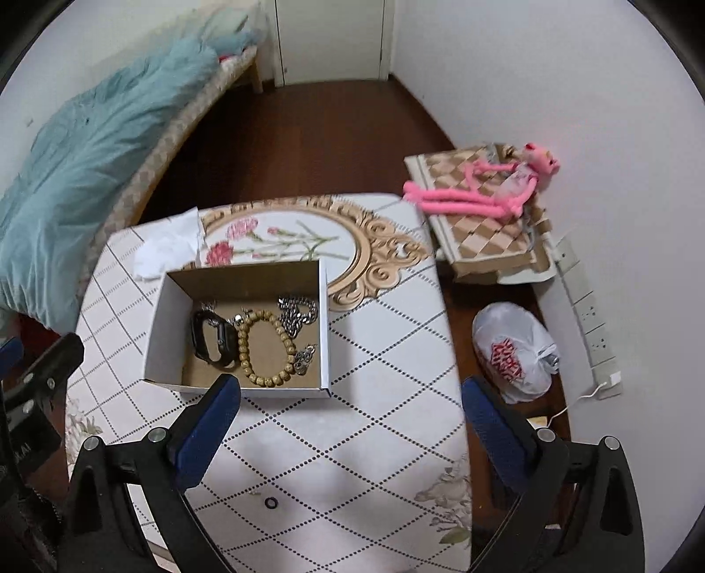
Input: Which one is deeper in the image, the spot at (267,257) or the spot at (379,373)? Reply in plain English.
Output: For the spot at (379,373) versus the spot at (267,257), the deeper object is the spot at (267,257).
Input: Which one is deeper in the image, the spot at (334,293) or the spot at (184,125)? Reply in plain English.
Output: For the spot at (184,125) versus the spot at (334,293), the deeper object is the spot at (184,125).
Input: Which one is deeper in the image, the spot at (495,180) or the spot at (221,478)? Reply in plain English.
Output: For the spot at (221,478) versus the spot at (495,180), the deeper object is the spot at (495,180).
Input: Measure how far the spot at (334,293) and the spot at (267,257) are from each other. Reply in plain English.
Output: The distance separating the spot at (334,293) and the spot at (267,257) is roughly 10.3 centimeters.
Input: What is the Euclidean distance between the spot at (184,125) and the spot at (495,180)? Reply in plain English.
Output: The actual distance between the spot at (184,125) and the spot at (495,180) is close to 103.5 centimeters.
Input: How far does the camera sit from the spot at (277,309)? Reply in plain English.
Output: The z-distance from the camera to the spot at (277,309) is 30.3 centimeters.
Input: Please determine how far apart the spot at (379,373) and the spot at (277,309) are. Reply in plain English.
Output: The spot at (277,309) lies at a distance from the spot at (379,373) of about 13.4 centimeters.
